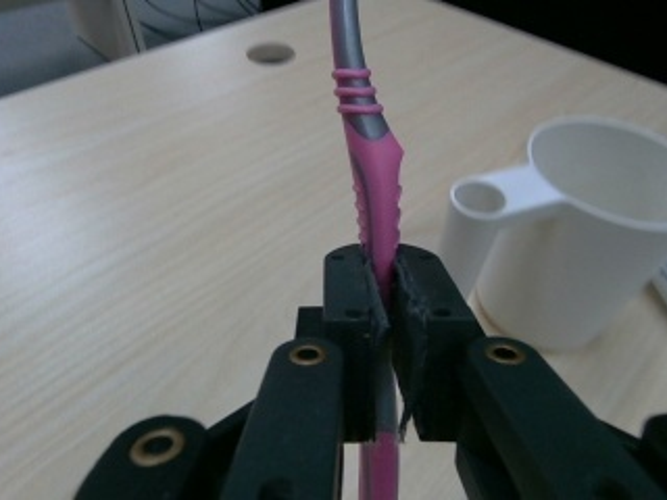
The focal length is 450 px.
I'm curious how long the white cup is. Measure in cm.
12 cm.
